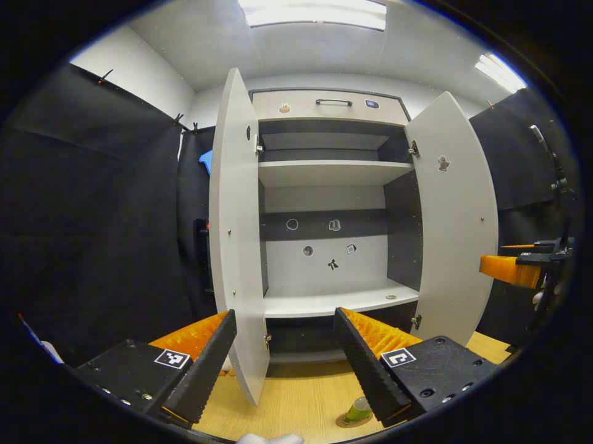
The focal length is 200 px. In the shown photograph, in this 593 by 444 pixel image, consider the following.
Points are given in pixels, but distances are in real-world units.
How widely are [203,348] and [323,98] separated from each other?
2.328ft

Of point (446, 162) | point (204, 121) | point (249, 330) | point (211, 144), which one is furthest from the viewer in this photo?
point (204, 121)

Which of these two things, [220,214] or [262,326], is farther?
[262,326]

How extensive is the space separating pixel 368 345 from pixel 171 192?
48.15 inches

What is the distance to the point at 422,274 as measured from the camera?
1.621 ft

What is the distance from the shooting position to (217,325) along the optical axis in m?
0.116

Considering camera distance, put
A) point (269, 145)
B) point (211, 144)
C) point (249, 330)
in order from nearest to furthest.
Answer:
point (249, 330) < point (269, 145) < point (211, 144)

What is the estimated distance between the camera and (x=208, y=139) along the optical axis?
44.18 inches

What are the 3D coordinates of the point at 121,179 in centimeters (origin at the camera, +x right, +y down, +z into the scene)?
(-78.6, -22.8, 61.5)

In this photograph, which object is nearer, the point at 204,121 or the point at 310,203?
the point at 310,203

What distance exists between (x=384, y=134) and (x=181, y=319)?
146.1cm

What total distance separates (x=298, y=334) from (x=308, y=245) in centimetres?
39.7

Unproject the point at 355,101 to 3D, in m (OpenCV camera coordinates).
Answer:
(0.203, -0.453, 0.521)

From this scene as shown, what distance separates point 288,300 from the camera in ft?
1.954

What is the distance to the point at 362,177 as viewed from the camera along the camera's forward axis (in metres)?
0.654

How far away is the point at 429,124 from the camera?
384 millimetres

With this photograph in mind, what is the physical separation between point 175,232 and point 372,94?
124.6cm

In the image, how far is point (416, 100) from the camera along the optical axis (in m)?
1.656

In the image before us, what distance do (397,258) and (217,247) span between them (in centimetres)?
67.6

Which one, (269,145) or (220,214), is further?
(269,145)

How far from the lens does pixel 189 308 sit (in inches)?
39.69

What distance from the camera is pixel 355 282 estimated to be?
0.770 m

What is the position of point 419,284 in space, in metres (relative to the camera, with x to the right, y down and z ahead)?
(0.395, 0.223, 0.514)
